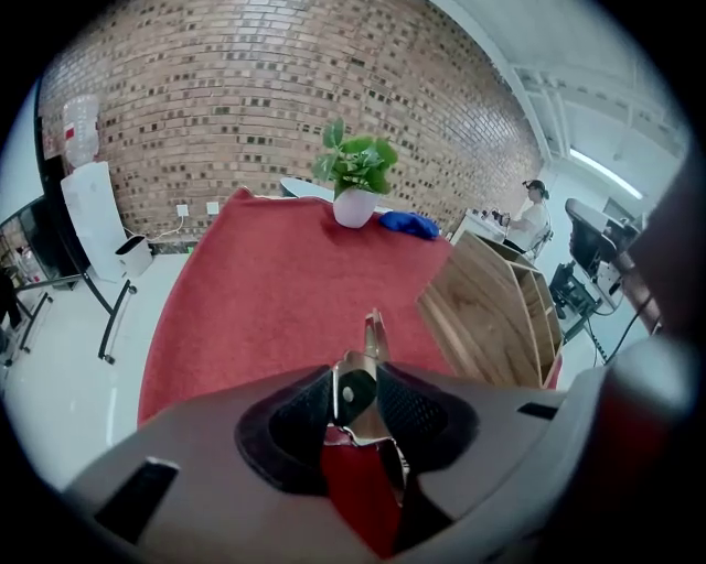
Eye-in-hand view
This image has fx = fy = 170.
[request] What's the range from the camera to the blue cloth at (x=409, y=223)? I need it in cm. Reply in plain English.
[reply] It's about 47 cm away.
[request] What's the range from the camera to the potted plant at (x=355, y=182)? I need it in cm. Reply in plain English.
[reply] It's about 31 cm away.
[request] What's the range from the camera to pixel (x=382, y=221)? I need it in cm. Reply in plain English.
[reply] It's about 48 cm away.
[request] What's the range from the camera to pixel (x=363, y=291)? I need it in cm. Reply in plain English.
[reply] It's about 25 cm away.
[request] What's the range from the camera to pixel (x=316, y=300)? I need it in cm. Reply in plain English.
[reply] It's about 21 cm away.
